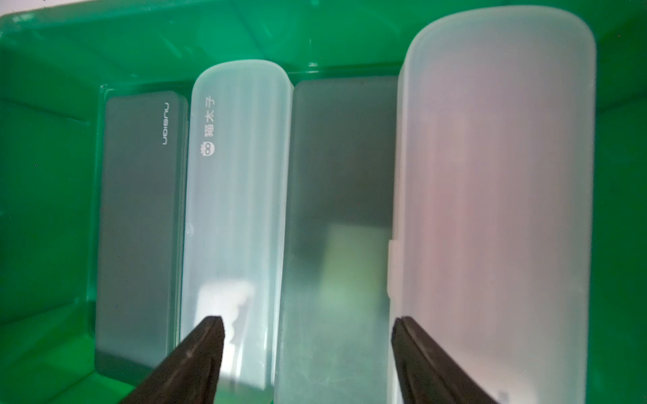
distance camera the spot at pixel (176, 222) -> Somewhere near 0.159 meters.
How much distance separates the camera from the spot at pixel (329, 45)? -> Around 0.134 meters.
At what distance from the camera does the spot at pixel (447, 386) appear? -> Maybe 0.061 meters.
Depth reading at the spot at pixel (434, 354)? -> 0.071 meters from the camera.
For this image, determine the depth of the spot at pixel (517, 373). -> 0.092 meters or so.
From the camera, how far is the spot at pixel (574, 256)? -> Roughly 0.091 meters.
Find the distance between the spot at pixel (458, 86) and the camera. -> Depth: 0.108 meters.
Based on this photo, what's the distance between the spot at pixel (434, 354) and the spot at pixel (517, 373)? -> Approximately 0.053 meters.
